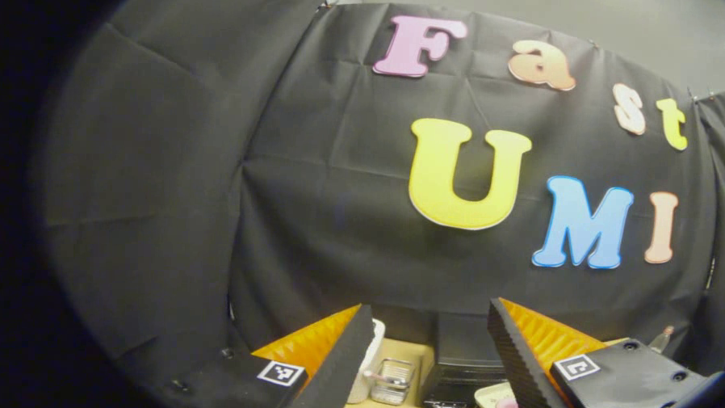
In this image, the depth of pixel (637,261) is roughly 0.465m.
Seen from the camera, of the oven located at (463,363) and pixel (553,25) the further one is pixel (553,25).
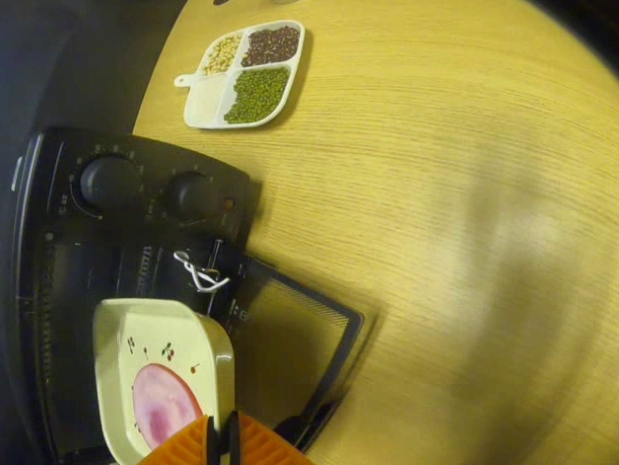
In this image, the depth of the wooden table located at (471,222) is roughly 0.190m.
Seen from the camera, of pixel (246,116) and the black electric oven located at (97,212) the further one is pixel (246,116).
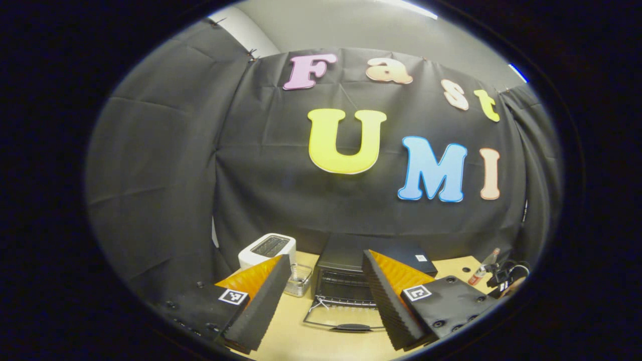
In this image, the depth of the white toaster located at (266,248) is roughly 0.463m.
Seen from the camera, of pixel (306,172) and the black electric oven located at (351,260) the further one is pixel (306,172).
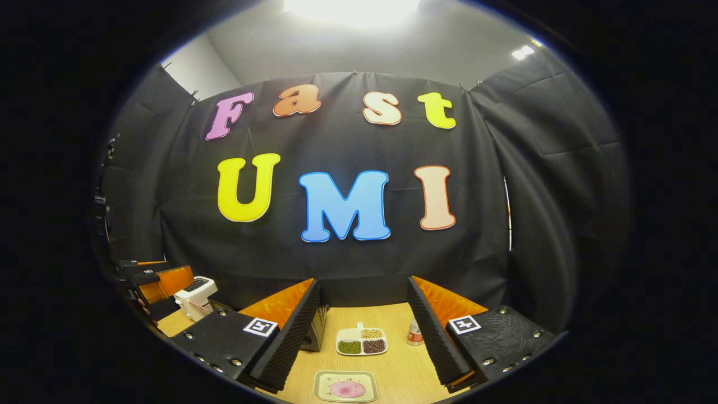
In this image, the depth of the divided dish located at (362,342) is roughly 0.404m.
